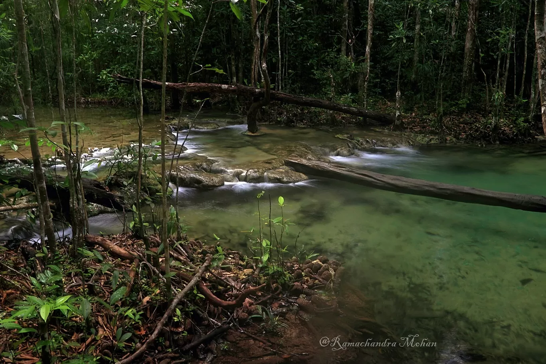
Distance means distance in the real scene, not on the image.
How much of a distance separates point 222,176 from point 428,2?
378 inches

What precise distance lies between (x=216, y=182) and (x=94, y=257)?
4266 millimetres

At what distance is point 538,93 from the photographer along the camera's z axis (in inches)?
450

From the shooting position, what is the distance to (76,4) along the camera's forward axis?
3.58 meters

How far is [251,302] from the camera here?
3.24 meters

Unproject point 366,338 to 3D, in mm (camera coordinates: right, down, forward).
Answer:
(797, 1327, 3080)

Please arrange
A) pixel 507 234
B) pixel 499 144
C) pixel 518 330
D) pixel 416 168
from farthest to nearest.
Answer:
pixel 499 144
pixel 416 168
pixel 507 234
pixel 518 330

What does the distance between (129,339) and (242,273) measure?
1.44 meters

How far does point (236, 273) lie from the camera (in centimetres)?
377

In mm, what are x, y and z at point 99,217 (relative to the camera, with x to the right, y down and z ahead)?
(-2552, 522, 5332)

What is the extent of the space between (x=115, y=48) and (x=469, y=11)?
14002mm

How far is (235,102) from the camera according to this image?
625 inches

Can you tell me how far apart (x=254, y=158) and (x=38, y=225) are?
4.94 metres

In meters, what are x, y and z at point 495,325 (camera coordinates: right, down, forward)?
(2.04, 1.32, 3.33)

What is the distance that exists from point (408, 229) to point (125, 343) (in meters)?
4.30

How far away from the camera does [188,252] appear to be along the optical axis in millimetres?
3797

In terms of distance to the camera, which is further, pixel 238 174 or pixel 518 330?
pixel 238 174

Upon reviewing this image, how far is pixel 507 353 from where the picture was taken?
9.87 feet

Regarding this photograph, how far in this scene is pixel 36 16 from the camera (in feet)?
30.5

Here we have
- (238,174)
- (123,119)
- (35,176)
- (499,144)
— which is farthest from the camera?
(123,119)

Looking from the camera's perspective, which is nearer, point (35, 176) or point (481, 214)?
point (35, 176)

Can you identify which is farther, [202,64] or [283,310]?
[202,64]

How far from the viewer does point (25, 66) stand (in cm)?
245
